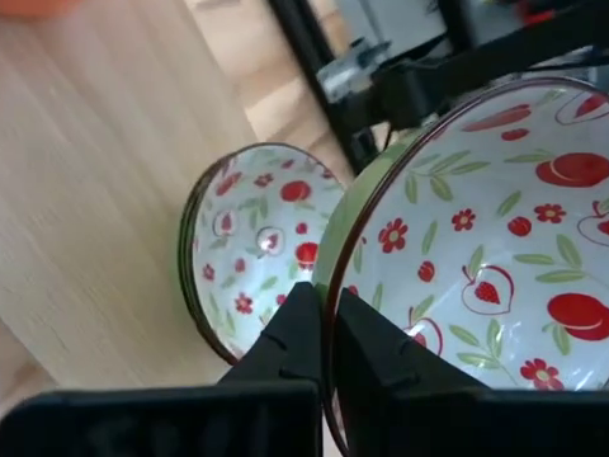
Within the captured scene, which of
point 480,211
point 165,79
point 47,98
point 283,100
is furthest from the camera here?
point 283,100

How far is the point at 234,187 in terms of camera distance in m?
0.234

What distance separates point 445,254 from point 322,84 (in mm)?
527

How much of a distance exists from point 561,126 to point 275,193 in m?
0.157

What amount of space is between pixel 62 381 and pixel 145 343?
1.70 inches

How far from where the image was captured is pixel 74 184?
204 mm

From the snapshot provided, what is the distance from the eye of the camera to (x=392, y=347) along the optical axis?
0.236ft

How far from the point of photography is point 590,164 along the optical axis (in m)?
0.144

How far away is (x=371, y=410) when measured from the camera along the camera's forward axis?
0.068 meters

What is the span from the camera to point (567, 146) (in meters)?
0.140

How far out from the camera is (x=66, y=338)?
189mm

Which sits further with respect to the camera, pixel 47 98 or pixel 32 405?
pixel 47 98

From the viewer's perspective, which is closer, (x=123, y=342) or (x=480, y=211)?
(x=480, y=211)

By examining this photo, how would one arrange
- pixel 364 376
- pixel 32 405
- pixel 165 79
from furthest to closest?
1. pixel 165 79
2. pixel 364 376
3. pixel 32 405

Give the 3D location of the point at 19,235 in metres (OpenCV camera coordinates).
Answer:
(-0.130, 0.003, 0.182)

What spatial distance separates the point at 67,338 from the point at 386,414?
0.590 ft

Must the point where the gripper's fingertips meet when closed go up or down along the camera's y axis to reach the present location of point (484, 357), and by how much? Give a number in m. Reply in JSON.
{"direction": "down", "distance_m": 0.028}

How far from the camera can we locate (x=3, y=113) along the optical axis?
18.6 centimetres

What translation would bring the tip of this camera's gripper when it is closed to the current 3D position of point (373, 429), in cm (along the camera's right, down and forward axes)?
(0.5, 1.3, -4.2)

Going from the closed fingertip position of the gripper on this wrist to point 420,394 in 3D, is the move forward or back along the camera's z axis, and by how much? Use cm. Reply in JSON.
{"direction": "back", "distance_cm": 5.4}

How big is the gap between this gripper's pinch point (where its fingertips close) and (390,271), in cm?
4.0

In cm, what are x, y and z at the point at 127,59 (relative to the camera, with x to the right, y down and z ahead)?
(-10.4, -10.0, 23.8)

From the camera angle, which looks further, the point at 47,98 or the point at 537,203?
the point at 47,98

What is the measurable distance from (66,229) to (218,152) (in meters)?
0.111

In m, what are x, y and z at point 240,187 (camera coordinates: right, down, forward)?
(-0.037, -0.024, 0.238)

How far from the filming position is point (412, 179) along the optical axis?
0.444ft

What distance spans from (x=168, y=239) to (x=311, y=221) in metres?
0.090
